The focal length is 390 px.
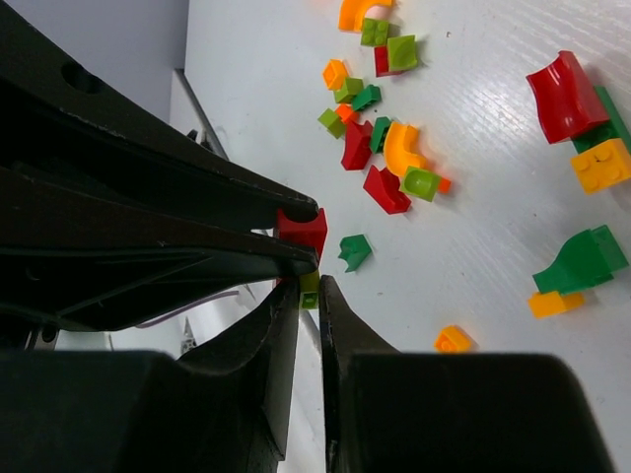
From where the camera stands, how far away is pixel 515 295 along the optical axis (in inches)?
7.95

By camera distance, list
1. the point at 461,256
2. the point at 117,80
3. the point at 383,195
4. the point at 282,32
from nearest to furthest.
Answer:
1. the point at 461,256
2. the point at 383,195
3. the point at 282,32
4. the point at 117,80

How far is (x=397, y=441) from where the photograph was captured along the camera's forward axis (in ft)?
0.109

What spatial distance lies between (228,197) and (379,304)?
0.674 feet

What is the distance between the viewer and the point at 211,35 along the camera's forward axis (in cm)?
52.9

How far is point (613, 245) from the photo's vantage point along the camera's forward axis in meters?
0.157

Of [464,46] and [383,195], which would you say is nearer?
[464,46]

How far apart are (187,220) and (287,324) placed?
0.139ft

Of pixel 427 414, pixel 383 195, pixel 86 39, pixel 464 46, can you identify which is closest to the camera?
pixel 427 414

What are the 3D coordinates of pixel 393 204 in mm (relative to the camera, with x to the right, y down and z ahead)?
(45, -19, 250)

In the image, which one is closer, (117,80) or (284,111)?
(284,111)

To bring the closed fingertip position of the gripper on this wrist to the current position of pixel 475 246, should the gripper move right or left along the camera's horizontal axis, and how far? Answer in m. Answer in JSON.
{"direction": "right", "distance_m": 0.092}

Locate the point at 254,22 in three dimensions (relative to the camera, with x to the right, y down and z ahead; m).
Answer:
(-0.073, -0.227, 0.412)

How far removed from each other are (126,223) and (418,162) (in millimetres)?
176

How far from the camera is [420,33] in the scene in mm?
229

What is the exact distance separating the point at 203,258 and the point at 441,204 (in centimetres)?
16.5

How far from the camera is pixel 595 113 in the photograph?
0.143 meters

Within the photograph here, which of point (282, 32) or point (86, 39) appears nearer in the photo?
point (282, 32)

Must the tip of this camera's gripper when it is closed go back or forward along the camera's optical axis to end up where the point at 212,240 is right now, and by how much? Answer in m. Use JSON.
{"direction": "back", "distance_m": 0.044}

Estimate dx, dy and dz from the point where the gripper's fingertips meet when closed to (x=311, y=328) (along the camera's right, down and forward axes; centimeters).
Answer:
(-0.7, 7.8, 24.8)

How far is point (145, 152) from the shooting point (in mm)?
103

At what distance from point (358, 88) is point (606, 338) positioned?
0.211 meters

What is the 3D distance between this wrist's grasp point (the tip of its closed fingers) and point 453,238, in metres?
0.117

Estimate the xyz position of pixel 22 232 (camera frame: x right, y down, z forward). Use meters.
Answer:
(-0.062, 0.000, 0.079)

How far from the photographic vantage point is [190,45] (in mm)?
614

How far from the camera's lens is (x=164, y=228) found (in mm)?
99
